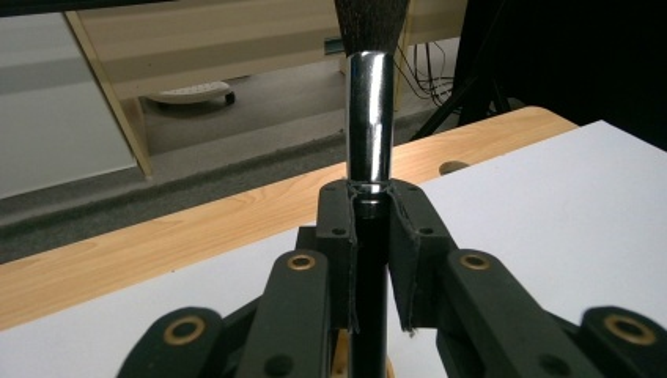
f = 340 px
From the viewpoint of this photo, the surface at <477, 248> is 32 centimetres away.
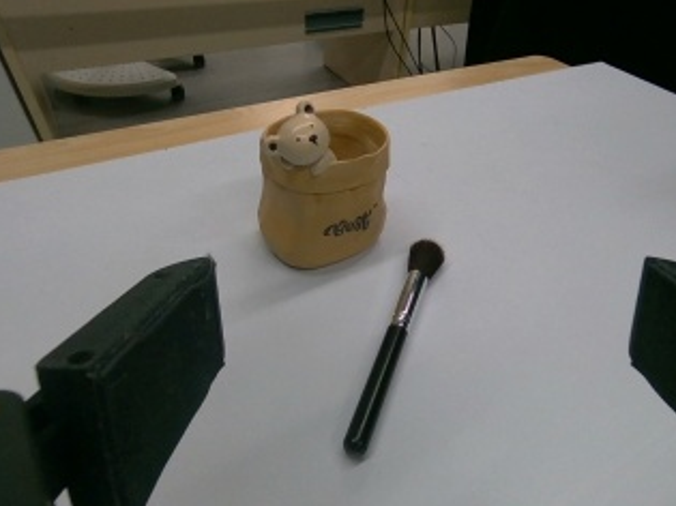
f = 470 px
From the viewpoint of this photo, the surface at <348, 477> is 21 centimetres away.
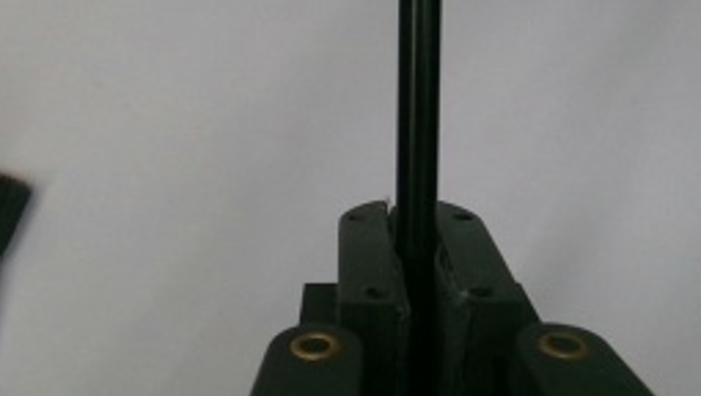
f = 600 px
From the viewpoint of this photo, the surface at <207, 37> is 23 centimetres away.
